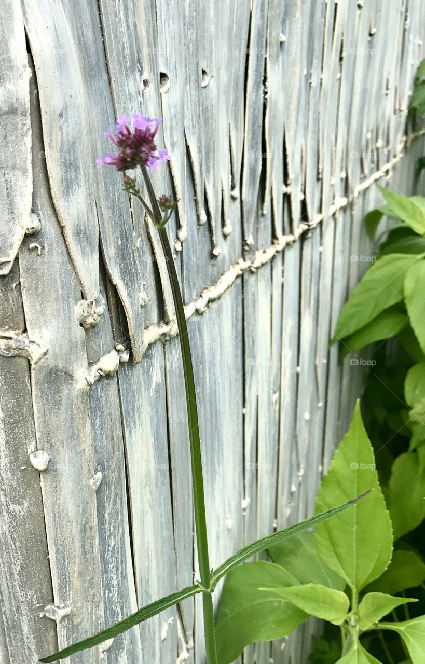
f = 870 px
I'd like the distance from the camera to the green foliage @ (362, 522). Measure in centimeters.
About 50.0 cm

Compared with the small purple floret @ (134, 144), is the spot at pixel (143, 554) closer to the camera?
No

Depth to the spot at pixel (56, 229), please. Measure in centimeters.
About 34.6 cm

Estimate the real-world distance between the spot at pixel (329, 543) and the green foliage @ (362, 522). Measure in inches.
About 1.0 in

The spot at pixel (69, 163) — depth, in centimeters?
About 34.4 cm

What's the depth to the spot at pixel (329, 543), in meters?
About 0.512 m

